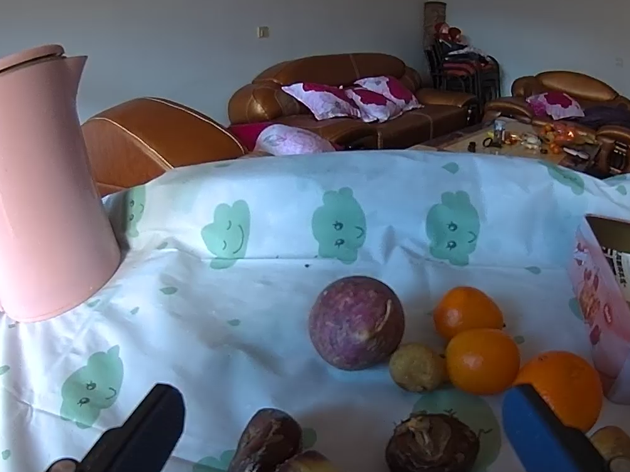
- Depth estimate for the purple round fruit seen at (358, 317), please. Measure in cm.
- about 18.3 centimetres
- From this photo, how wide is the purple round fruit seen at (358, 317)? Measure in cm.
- about 4.9 centimetres
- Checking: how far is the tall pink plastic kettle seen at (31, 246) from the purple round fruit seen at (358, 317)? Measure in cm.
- about 26.4 centimetres
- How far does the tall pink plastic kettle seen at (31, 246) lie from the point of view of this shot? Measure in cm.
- about 23.1 centimetres
